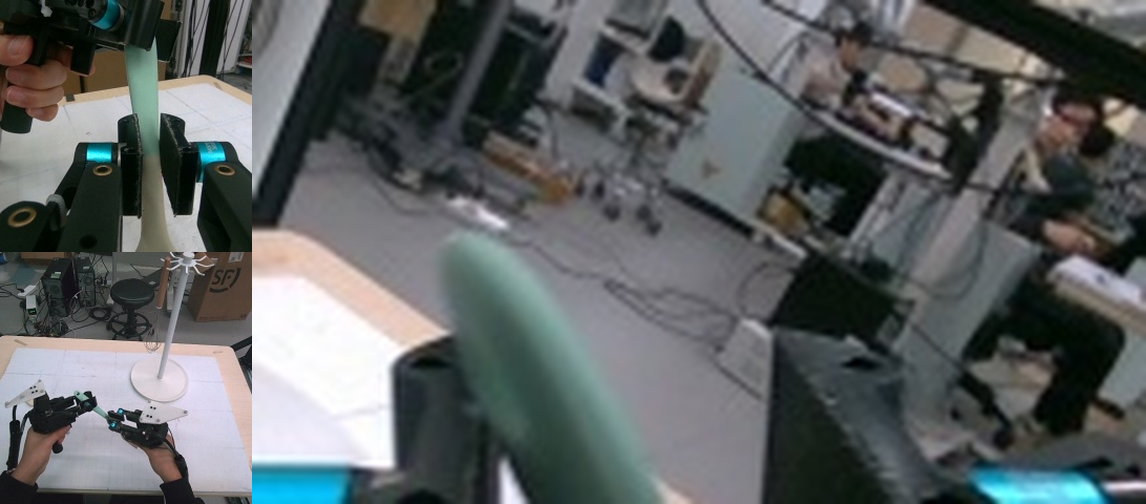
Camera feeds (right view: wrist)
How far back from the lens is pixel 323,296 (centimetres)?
Its depth is about 63.3 centimetres.

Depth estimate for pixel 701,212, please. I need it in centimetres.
About 523.7 centimetres from the camera.

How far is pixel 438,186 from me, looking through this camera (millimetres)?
Looks like 3438 millimetres.

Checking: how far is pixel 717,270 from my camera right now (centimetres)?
Somewhere near 437.2 centimetres.

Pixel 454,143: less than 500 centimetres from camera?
Yes.

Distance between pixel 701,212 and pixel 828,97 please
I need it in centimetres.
75.7 centimetres or so.

